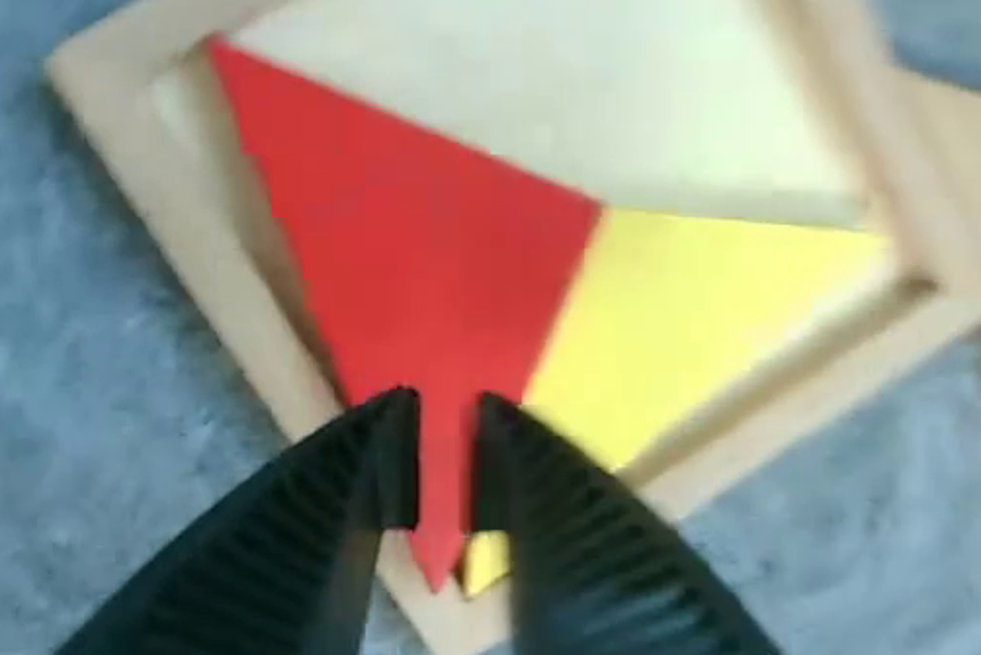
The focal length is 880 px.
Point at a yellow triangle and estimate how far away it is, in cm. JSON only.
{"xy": [694, 309], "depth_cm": 15.3}
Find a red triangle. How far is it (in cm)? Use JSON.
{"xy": [411, 239], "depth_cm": 14.2}
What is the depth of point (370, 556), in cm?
10.5
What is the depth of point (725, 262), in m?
0.153
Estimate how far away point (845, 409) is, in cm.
16.8
